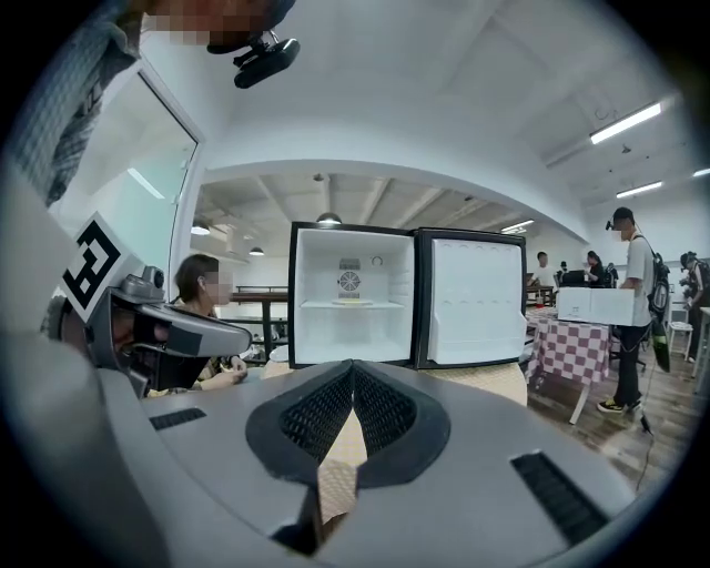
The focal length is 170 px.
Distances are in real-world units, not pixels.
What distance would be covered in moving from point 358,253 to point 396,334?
1.225 ft

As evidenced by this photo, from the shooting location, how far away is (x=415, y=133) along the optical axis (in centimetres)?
138.2

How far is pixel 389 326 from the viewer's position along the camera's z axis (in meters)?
0.696

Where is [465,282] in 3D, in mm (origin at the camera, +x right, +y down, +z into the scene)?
(349, 10, 475)

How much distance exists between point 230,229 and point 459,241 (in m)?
5.100

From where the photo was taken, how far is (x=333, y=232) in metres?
0.505

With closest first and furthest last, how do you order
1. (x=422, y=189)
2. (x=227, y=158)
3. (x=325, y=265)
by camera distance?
(x=325, y=265) → (x=227, y=158) → (x=422, y=189)

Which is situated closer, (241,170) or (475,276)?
(475,276)

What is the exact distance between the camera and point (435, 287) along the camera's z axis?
1.580ft

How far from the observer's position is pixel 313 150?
1254mm

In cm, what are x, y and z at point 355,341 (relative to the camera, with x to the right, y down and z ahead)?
(0.1, 25.9, 67.5)

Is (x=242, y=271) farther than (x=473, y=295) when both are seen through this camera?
Yes

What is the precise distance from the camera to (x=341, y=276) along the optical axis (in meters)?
0.710

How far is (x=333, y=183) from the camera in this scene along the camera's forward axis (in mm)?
3417

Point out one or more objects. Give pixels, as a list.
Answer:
- checkered table [570,351]
- plate [350,300]

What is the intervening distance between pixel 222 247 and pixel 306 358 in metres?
4.810

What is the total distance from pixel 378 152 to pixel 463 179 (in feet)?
3.087

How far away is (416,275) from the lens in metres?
0.526
